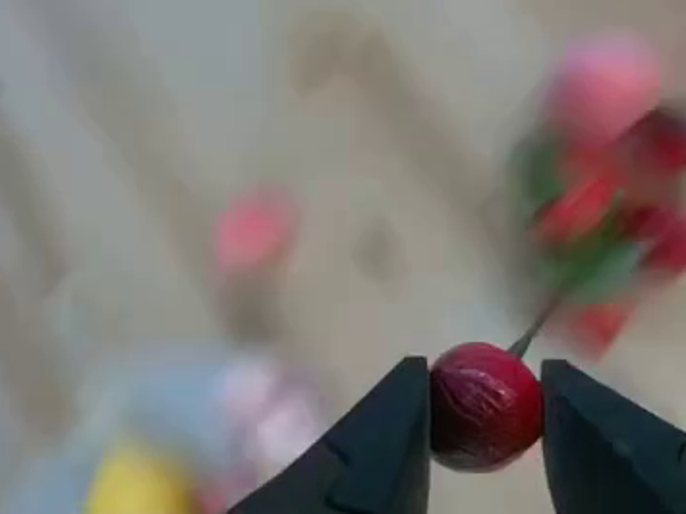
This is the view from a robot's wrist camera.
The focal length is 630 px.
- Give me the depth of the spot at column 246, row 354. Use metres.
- ~0.274 meters
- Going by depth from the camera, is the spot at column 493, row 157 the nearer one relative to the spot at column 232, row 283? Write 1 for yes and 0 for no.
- 1
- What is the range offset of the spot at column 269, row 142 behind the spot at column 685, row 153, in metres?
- ~0.087 meters
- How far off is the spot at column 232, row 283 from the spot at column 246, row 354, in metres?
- ~0.031 meters
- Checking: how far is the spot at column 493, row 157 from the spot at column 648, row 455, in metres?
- ~0.165 meters
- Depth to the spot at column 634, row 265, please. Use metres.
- ~0.174 meters
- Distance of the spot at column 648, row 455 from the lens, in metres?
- ~0.067 meters
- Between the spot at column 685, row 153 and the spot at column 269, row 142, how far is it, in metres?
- ~0.158 meters
